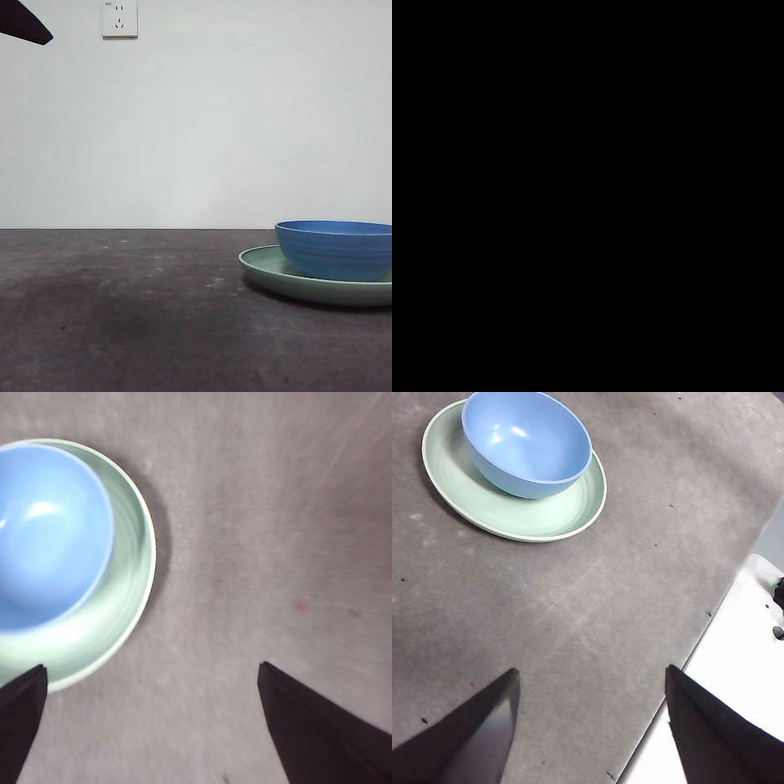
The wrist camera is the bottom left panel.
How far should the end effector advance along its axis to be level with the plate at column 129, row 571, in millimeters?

approx. 171 millimeters

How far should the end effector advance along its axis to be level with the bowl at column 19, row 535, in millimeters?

approx. 203 millimeters

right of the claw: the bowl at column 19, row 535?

no

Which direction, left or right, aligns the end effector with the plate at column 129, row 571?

left

